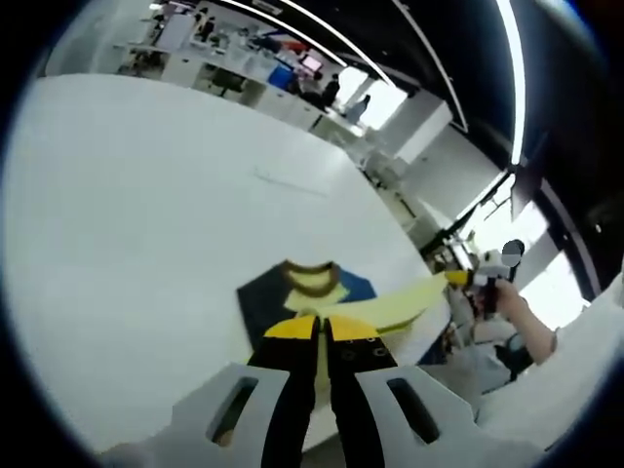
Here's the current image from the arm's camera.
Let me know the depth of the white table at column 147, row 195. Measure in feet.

0.9 ft

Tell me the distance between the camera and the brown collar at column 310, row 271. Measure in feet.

1.3 ft

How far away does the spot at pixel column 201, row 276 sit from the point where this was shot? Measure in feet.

0.8 ft

